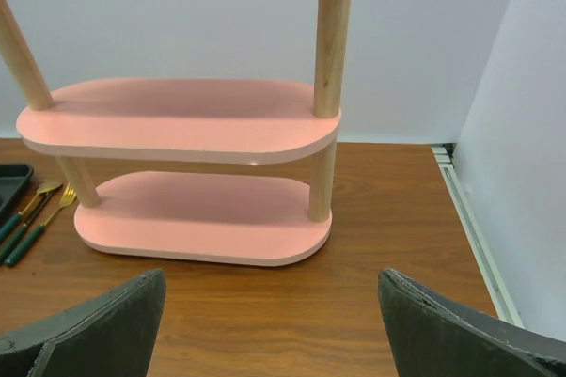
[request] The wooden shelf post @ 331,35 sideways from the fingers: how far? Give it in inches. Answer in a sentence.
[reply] My estimate is 2.3 in to the right.
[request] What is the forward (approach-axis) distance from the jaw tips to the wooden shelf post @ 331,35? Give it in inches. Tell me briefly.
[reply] Approx. 11.4 in.
